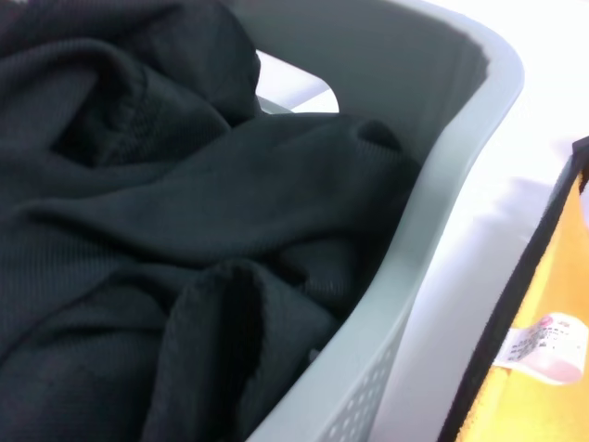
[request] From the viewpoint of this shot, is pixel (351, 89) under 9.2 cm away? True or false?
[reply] false
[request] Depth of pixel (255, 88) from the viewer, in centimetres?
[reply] 23.3 cm
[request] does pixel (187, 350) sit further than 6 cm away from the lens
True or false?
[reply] true
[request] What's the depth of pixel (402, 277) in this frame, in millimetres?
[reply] 128 mm
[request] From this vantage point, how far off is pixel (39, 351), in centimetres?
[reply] 13.9 cm
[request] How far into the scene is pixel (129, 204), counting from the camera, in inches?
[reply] 6.7 in
